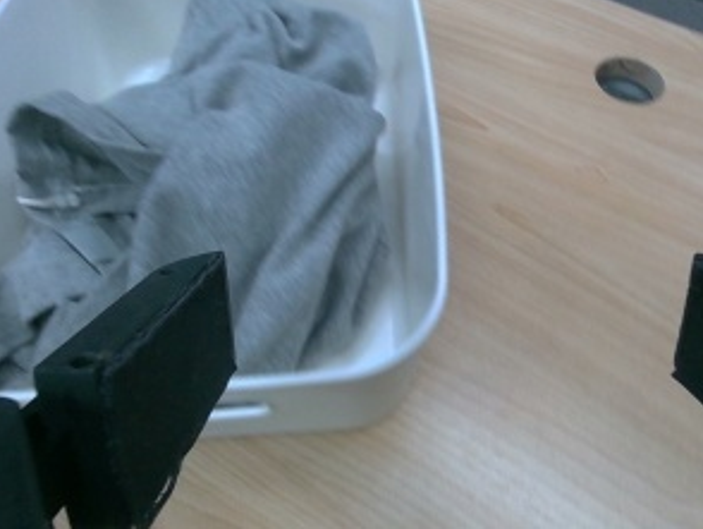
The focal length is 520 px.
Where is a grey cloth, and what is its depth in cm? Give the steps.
Location: (216, 161)
Edge pixels: (20, 182), (371, 163)
Size in the image = sqrt((371 - 20)^2 + (182 - 163)^2) = 352 px
True size ≈ 16.9 cm
Distance from the camera = focal length * true size / size in the image = 520 * 16.9 / 352 = 25.0 cm
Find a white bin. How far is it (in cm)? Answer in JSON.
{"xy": [80, 32], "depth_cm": 30.7}
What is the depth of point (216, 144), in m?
0.242
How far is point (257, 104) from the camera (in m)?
0.254
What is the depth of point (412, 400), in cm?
24.8
